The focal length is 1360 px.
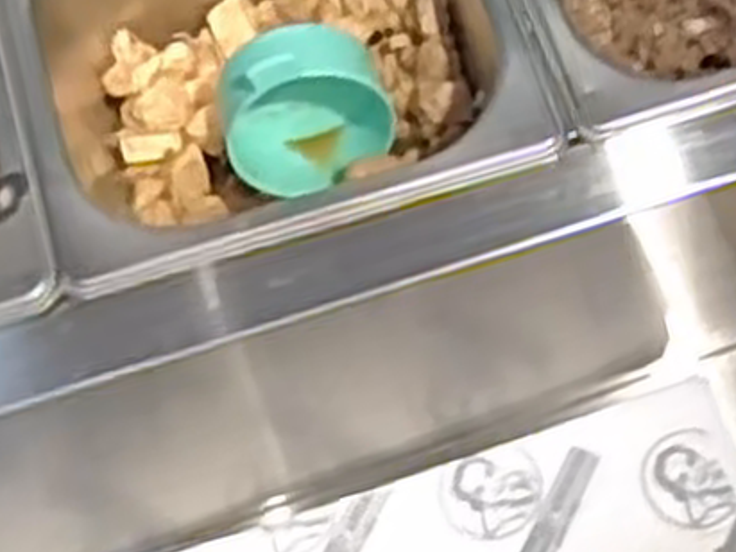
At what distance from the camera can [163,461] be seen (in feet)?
1.952

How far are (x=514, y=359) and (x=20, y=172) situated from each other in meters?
0.218

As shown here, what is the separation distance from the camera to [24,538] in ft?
1.929

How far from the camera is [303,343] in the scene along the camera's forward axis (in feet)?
1.967

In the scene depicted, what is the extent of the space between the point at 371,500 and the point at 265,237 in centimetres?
14.9

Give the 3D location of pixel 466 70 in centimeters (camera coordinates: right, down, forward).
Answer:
(4.0, -8.3, 55.0)

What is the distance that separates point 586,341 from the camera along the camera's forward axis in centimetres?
60.4

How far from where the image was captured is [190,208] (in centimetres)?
54.4

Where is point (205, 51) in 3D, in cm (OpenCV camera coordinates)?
(-6.5, -9.4, 58.6)

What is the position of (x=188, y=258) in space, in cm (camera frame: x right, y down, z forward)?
(-5.8, -0.6, 48.0)

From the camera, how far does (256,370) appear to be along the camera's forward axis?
0.598m

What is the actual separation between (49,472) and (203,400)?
66 millimetres

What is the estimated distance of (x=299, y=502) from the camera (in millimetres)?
582

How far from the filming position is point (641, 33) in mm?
565

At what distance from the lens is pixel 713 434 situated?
1.842 ft

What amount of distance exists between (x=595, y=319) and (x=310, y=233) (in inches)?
7.09
